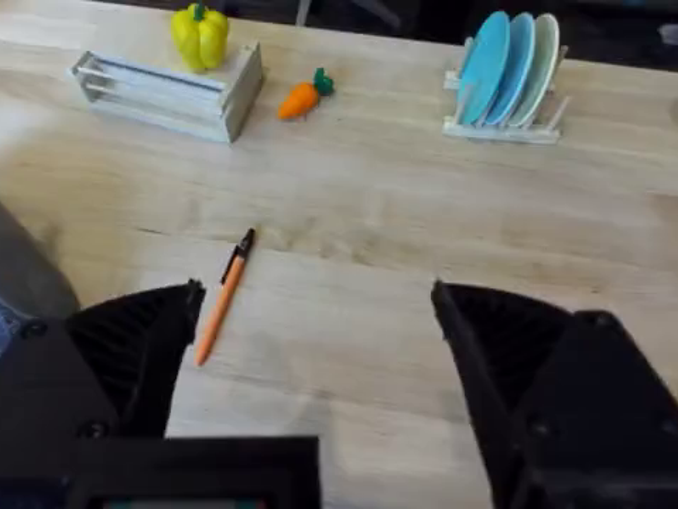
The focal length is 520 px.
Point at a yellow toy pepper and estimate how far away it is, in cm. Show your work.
Location: (198, 23)
Edges: (178, 48), (228, 24)
Apparent span = √((228 - 178)² + (48 - 24)²) = 55 px
Real span ≈ 5.6 cm
Distance from the camera = focal length × real span / apparent span = 520 × 5.6 / 55 = 52.9 cm
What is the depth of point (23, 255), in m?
0.489
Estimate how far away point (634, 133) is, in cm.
59.1
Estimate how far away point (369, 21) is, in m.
1.855
